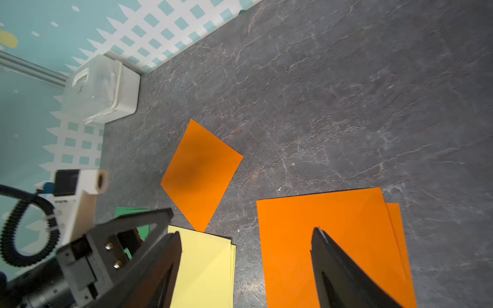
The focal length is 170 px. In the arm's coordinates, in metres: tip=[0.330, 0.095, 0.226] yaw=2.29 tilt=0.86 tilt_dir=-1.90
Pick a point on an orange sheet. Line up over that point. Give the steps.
Orange sheet: at (204, 164)
Spot straight below the gripper: (310, 215)
Offset right in the image: about -0.228 m
Offset up in the image: about 0.095 m
Image right, in the arm's axes = (cos(yaw), sin(yaw)) = (cos(2.29), sin(2.29)) = (-0.659, 0.752)
Image up, in the arm's axes = (-sin(yaw), cos(yaw)) = (-0.752, -0.659)
Move = offset right * image right + offset up * image up = -0.228 * (-0.659, 0.752) + 0.095 * (-0.752, -0.659) = (0.079, -0.234) m
Target = tip + move = (0.330, 0.095) + (0.079, -0.234) = (0.409, -0.139) m
Length of the move = sqrt(0.079^2 + (-0.234)^2) = 0.247 m
Already lined up (within 0.02 m)? 0.247 >= 0.02, so no
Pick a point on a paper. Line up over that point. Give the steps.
Paper: at (206, 271)
Spot straight below the gripper: (310, 215)
Offset right in the image: about -0.213 m
Offset up in the image: about -0.114 m
Image right, in the arm's axes = (cos(yaw), sin(yaw)) = (cos(2.29), sin(2.29)) = (-0.659, 0.752)
Image up, in the arm's axes = (-sin(yaw), cos(yaw)) = (-0.752, -0.659)
Move = offset right * image right + offset up * image up = -0.213 * (-0.659, 0.752) + (-0.114) * (-0.752, -0.659) = (0.226, -0.085) m
Target = tip + move = (0.330, 0.095) + (0.226, -0.085) = (0.556, 0.010) m
Length of the move = sqrt(0.226^2 + (-0.085)^2) = 0.241 m
Already lined up (within 0.02 m)? 0.241 >= 0.02, so no
